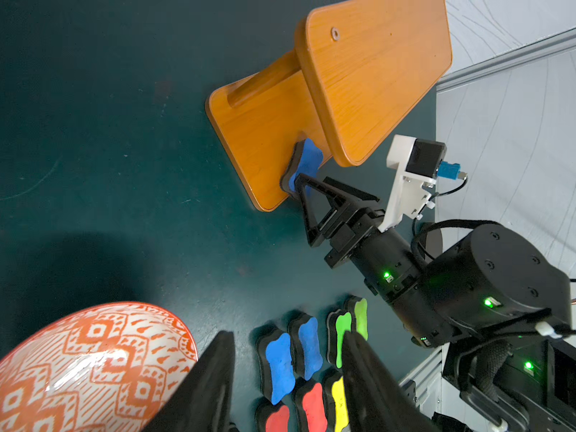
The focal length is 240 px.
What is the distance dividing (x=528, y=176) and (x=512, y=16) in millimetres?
325

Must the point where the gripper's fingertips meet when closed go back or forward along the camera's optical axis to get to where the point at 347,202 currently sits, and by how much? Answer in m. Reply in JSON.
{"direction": "forward", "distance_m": 0.135}

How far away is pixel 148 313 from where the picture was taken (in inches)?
6.74

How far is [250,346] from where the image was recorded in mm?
282

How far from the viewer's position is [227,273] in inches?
10.20

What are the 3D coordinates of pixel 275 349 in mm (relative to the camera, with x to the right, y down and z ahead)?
(-15, 144, 284)

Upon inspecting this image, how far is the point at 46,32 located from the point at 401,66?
27.5 centimetres

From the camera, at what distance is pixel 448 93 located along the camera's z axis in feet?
2.225

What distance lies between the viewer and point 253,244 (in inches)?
11.01

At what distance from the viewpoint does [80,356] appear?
174 millimetres

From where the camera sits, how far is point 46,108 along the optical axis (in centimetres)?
16.7

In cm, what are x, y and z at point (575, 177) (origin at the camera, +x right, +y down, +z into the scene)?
(61.6, -7.7, 50.9)

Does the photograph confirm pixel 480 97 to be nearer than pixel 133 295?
No

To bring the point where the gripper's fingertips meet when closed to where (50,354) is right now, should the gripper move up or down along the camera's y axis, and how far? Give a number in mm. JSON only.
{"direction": "down", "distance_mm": 37}

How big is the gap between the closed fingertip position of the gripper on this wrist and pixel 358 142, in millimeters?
134

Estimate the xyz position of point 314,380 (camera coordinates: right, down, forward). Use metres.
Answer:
(0.036, 0.211, 0.337)

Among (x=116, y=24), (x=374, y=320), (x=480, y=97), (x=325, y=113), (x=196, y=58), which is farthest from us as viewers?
(x=480, y=97)

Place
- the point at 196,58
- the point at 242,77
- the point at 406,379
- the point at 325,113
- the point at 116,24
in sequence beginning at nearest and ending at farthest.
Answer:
the point at 325,113 → the point at 116,24 → the point at 196,58 → the point at 242,77 → the point at 406,379

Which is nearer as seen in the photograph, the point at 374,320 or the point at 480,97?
the point at 374,320

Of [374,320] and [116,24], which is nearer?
[116,24]

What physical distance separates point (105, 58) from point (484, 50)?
766 mm

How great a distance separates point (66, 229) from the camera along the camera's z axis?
17.6cm

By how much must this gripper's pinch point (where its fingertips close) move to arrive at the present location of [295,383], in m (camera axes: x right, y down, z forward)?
(0.009, 0.162, 0.233)

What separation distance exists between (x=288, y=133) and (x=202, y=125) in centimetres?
11.0

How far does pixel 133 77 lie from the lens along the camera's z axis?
0.656ft

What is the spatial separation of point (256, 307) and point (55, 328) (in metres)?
0.180

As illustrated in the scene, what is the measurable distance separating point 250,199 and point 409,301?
184 mm
